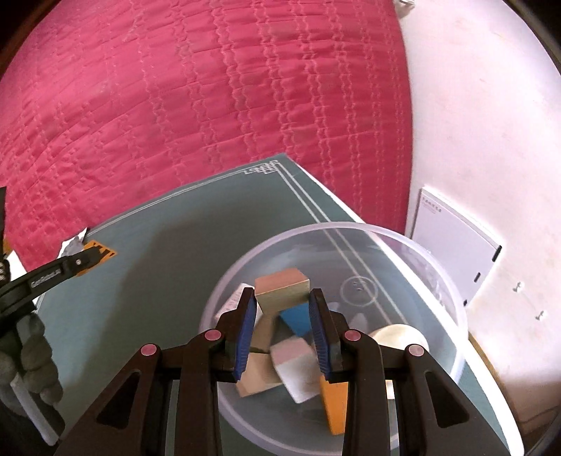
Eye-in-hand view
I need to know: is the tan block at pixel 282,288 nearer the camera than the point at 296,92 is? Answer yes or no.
Yes
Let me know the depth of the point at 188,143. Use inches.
18.6 in
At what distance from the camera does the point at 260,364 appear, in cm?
14.3 cm
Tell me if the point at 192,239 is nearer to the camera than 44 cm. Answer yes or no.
Yes
